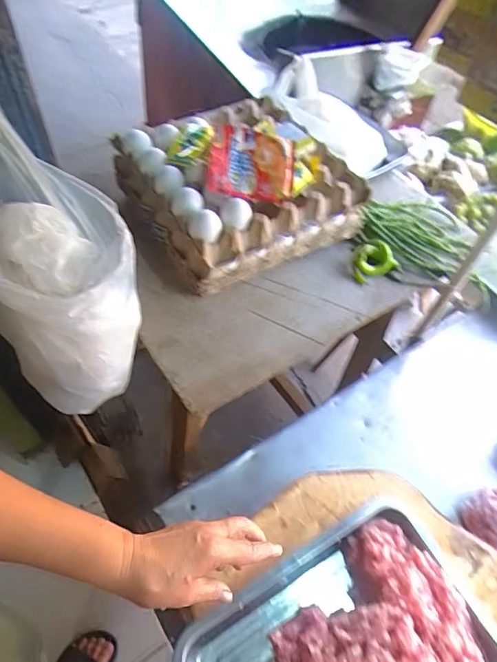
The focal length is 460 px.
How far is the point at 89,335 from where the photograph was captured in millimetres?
516

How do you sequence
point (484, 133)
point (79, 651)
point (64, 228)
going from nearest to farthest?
1. point (64, 228)
2. point (79, 651)
3. point (484, 133)

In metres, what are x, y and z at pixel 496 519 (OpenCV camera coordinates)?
(0.345, 0.262, 0.636)

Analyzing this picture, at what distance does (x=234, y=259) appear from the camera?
2.006 feet

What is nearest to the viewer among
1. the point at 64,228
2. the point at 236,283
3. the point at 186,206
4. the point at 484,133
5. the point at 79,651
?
the point at 64,228

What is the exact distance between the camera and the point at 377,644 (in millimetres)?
432

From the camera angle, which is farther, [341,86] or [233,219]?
[341,86]

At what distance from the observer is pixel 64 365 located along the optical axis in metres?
0.542

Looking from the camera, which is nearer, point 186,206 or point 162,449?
point 186,206

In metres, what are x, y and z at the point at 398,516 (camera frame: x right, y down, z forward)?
(0.175, 0.216, 0.534)

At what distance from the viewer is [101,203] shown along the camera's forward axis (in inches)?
21.55

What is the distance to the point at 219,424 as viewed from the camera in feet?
5.174

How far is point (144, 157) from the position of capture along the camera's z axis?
664 mm

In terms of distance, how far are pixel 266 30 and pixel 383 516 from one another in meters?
1.325

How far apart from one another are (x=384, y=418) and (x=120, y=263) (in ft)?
1.589

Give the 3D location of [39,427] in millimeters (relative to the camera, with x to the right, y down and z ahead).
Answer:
(-542, 251, 1189)

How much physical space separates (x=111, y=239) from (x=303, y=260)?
29.8cm

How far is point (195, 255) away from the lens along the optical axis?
0.621 meters

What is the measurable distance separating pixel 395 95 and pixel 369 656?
1050mm

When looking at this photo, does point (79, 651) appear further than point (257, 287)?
Yes

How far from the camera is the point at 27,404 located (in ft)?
3.620

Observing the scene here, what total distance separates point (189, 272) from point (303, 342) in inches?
7.51

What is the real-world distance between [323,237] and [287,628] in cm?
51.5
